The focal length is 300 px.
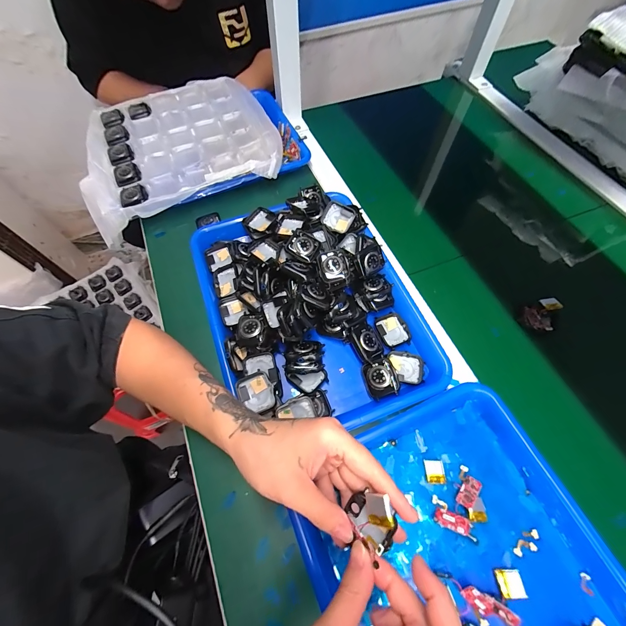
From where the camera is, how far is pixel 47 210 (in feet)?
3.68

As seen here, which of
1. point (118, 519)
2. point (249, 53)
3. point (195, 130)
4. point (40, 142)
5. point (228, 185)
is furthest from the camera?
point (40, 142)

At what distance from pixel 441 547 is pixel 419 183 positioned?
0.87m

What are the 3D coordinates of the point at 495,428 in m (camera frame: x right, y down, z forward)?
(0.200, 0.127, 0.324)

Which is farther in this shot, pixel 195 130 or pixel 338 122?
pixel 338 122

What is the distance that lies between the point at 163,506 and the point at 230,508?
13.3 cm

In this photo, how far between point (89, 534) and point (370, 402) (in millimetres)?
295

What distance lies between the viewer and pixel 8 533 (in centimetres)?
21.0

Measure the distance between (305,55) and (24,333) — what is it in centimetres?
120.2

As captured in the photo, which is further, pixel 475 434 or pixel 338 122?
pixel 338 122

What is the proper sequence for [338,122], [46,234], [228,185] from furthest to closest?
1. [46,234]
2. [338,122]
3. [228,185]

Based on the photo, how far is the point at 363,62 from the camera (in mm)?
1134

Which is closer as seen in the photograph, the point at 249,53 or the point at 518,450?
the point at 518,450

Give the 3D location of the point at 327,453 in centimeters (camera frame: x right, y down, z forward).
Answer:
(1.1, 10.7, 22.5)

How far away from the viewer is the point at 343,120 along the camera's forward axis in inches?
26.40

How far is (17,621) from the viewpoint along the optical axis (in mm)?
199

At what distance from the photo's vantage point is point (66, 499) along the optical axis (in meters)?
0.25

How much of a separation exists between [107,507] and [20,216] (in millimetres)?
1187

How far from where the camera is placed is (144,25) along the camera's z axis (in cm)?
62.0

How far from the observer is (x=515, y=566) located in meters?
0.28

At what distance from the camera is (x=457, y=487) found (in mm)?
300

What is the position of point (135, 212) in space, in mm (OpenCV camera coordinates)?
(-259, -146, 431)

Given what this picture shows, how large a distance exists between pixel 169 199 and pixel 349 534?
46.6cm
